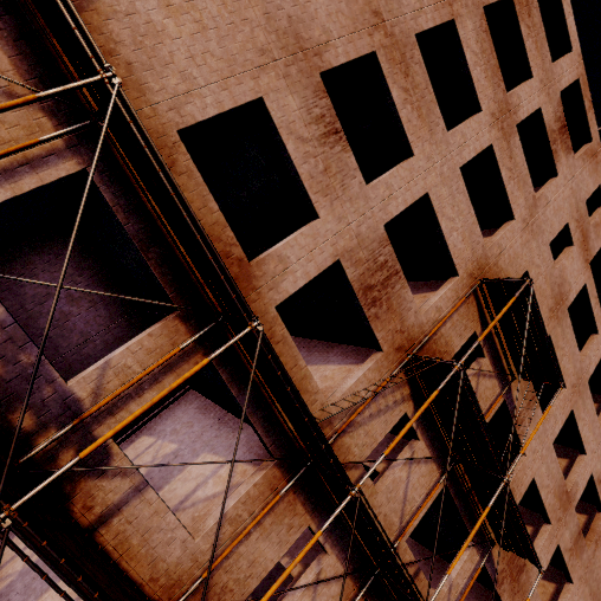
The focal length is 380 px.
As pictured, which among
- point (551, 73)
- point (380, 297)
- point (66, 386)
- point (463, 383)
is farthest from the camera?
point (551, 73)

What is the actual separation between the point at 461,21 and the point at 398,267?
8389 millimetres

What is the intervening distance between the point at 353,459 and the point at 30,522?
703cm

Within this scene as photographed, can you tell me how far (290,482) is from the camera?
27.5 feet

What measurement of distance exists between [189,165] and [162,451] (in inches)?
356

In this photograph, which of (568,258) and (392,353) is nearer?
(392,353)

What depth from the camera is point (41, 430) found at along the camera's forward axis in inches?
235

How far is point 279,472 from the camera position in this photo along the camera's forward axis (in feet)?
27.9

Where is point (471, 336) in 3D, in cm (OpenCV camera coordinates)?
(577, 122, 1299)

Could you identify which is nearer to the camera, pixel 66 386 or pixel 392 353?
pixel 66 386

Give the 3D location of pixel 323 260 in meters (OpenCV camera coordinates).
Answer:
(0.54, -0.95, 9.14)

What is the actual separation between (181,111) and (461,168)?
38.0 ft

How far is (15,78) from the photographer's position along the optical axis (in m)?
5.77

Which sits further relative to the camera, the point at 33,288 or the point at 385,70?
the point at 33,288

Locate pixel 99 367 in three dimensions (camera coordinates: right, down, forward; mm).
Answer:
(-3472, 1155, 6442)

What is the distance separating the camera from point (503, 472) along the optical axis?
10.4m

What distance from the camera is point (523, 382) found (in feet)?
47.5

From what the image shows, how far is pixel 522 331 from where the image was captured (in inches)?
489

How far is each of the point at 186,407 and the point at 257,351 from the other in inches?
361

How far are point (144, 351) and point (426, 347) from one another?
7.95 meters

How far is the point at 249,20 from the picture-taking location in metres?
7.99

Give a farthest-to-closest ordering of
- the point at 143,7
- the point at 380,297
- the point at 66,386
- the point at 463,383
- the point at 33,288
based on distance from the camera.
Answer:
the point at 33,288 > the point at 380,297 > the point at 463,383 > the point at 143,7 > the point at 66,386

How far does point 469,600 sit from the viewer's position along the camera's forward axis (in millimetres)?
15249
